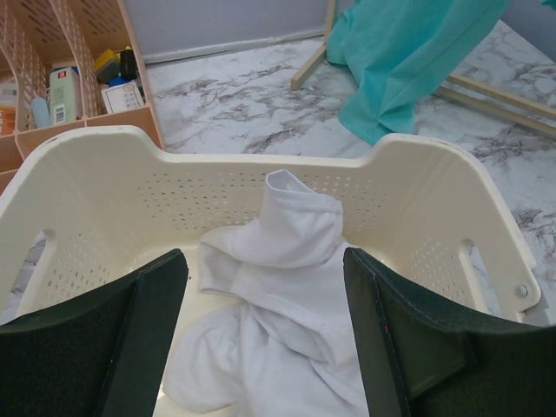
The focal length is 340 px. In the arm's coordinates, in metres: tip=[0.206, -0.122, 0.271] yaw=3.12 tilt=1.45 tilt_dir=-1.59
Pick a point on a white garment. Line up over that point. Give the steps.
White garment: at (273, 355)
Going straight down, the gripper lands at: (266, 351)
Offset right in the image ~ 0.007 m
Offset up in the image ~ -0.005 m
Image right, in the arm's axes = (cos(yaw), sin(yaw)) = (cos(3.12), sin(3.12)) = (-1.000, 0.022)
Image up, in the arm's axes = (-sin(yaw), cos(yaw)) = (-0.022, -1.000)
Move = offset right * image right + offset up * image up = 0.007 * (-1.000, 0.022) + (-0.005) * (-0.022, -1.000) = (-0.007, 0.005) m
Target = tip + move = (0.206, -0.122) + (-0.007, 0.005) = (0.199, -0.117) m
Length of the move = sqrt((-0.007)**2 + 0.005**2) = 0.009 m
Lined up to begin with (within 0.02 m)? 0.009 < 0.02, so yes
